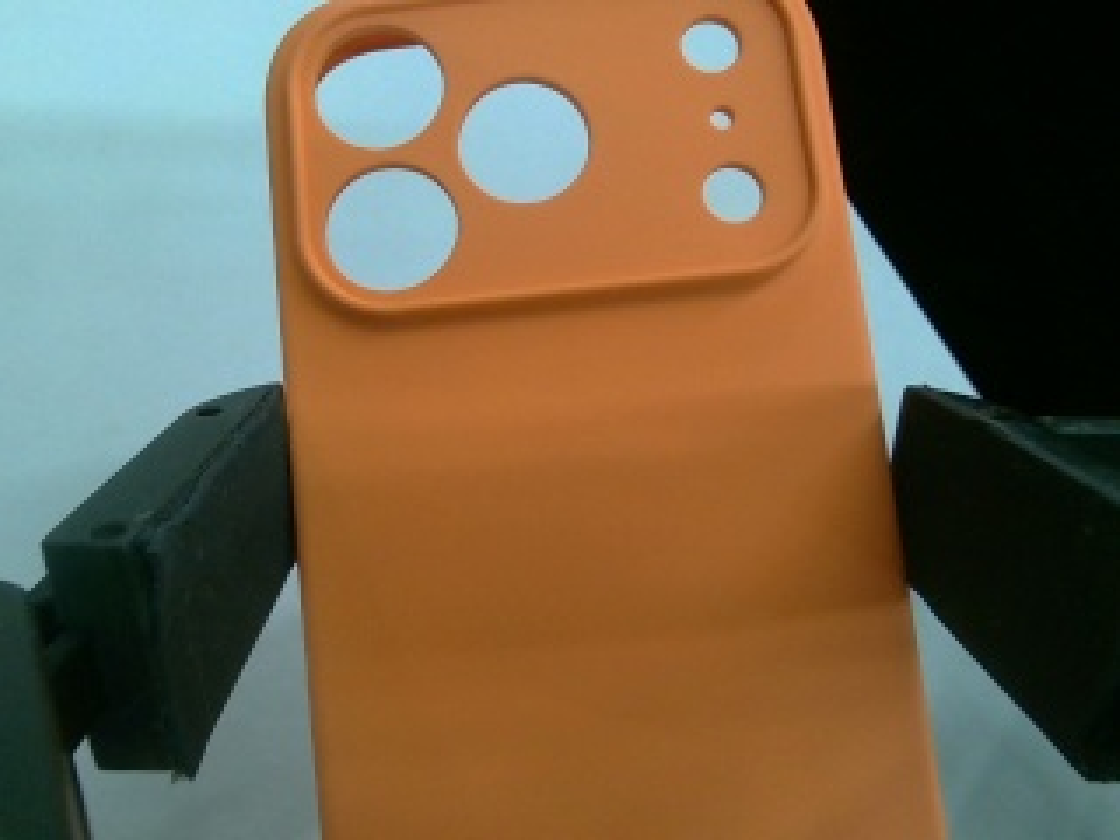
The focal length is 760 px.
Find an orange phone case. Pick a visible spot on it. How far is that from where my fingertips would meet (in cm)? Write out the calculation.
Where the fingertips would meet: pixel (578, 433), depth ≈ 11.2 cm
Orange phone case: pixel (610, 649), depth ≈ 8.5 cm
Forward = object depth − fingertip depth = 8.5 − 11.2 = -2.7 cm
Right of the fingertips ≈ 0.1 cm
Down from the fingertips ≈ 2.4 cm
Total distance = √(forward² + right² + down²) = √((-2.7)² + 0.1² + 2.4²) = 3.6 cm
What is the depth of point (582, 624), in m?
0.085
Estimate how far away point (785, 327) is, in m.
0.089
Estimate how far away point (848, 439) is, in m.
0.088
